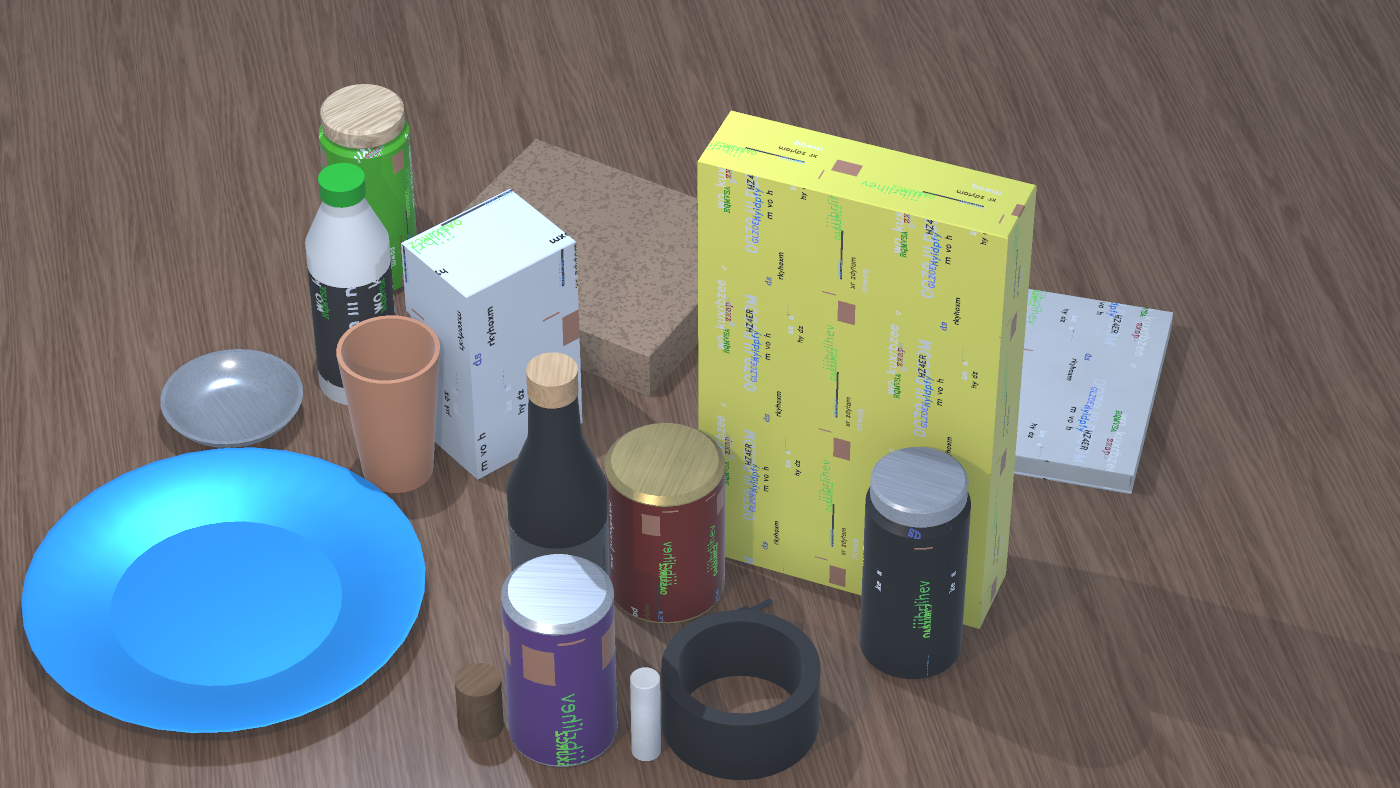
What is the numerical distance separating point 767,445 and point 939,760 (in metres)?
0.221

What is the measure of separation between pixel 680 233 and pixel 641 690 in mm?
458

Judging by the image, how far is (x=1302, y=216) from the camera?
2.491 m

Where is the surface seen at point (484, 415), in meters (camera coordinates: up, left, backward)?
(-0.014, 0.139, -2.258)

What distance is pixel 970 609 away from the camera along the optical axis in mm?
2179

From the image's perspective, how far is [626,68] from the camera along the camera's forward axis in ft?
8.610

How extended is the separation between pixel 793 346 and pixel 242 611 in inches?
15.53

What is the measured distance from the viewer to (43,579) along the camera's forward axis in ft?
7.212

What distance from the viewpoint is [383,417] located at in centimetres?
222.7

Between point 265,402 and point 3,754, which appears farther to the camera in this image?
point 265,402

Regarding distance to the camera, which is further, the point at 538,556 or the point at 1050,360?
the point at 1050,360

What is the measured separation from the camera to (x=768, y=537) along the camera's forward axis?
2.208 meters

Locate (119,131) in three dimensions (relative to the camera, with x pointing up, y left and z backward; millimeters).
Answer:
(193, 427, -2568)

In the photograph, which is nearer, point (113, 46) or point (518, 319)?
point (518, 319)

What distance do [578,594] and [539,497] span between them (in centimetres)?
6.4

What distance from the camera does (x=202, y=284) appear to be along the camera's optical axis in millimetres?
2438

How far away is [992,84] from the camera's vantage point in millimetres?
2608
